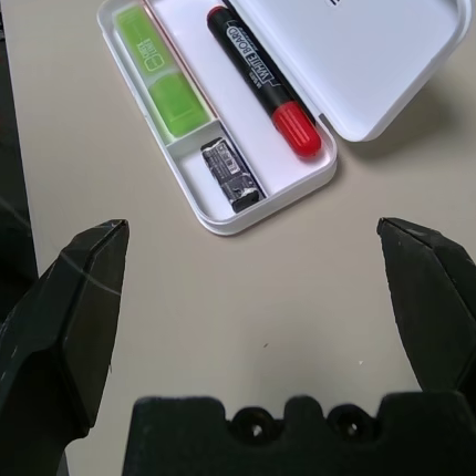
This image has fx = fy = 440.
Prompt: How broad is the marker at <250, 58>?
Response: About 1.8 cm

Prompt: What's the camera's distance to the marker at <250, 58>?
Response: About 26.1 cm

